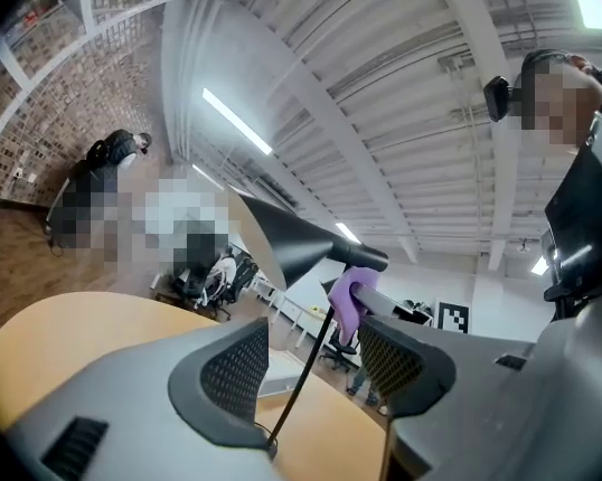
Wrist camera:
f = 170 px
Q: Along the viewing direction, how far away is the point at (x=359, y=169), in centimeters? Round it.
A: 198 centimeters
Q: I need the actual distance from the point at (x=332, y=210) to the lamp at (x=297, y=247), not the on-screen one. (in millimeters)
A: 3739 millimeters
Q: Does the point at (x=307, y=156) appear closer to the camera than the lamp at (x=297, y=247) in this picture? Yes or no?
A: No
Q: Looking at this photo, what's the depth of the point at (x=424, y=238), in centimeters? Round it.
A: 289 centimeters
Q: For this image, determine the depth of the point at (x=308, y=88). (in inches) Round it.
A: 55 inches
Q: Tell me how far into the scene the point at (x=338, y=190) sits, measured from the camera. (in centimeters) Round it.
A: 302 centimeters
